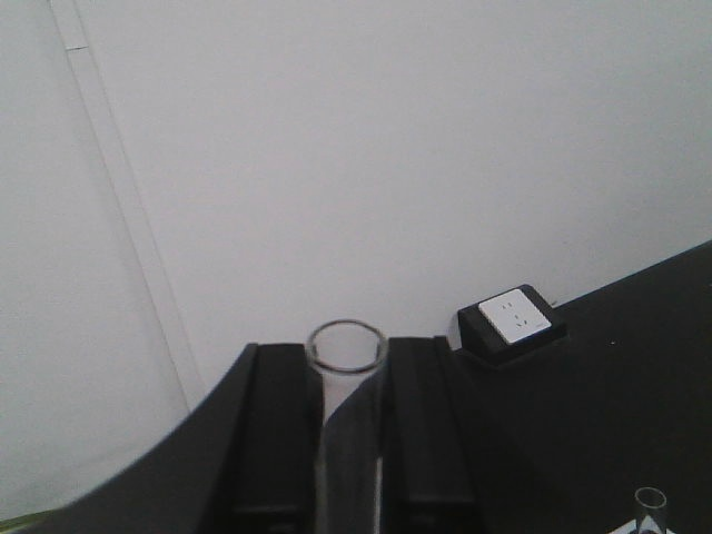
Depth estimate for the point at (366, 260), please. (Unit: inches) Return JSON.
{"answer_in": 32.9}
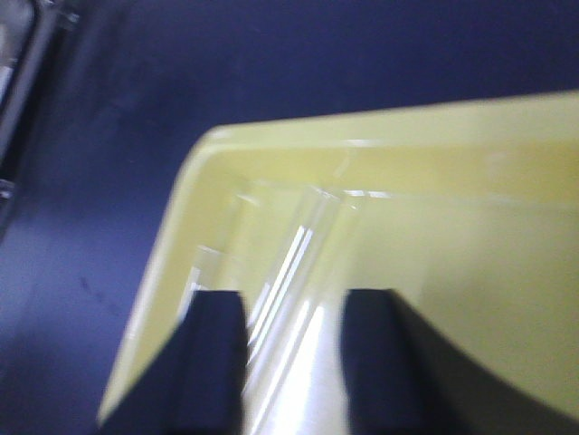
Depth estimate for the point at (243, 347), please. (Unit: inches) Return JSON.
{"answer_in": 3.8}
